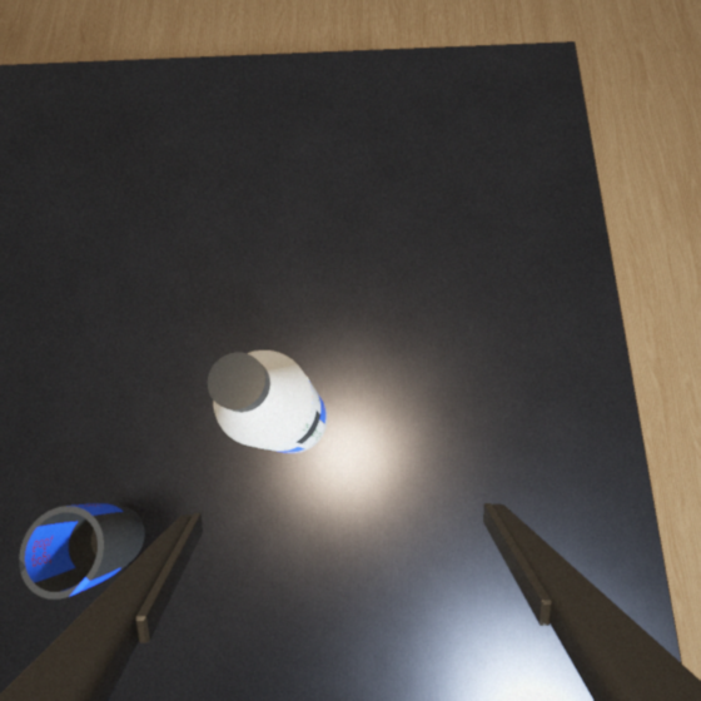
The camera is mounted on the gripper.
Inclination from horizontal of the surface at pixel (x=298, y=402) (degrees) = 63
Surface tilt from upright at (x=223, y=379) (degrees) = 90
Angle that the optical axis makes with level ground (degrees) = 75
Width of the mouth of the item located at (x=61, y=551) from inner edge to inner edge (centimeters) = 5.2
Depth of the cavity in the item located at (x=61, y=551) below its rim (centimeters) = 6.6
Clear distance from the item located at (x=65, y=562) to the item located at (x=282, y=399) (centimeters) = 11.8
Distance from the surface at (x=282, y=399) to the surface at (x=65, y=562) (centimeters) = 24.3
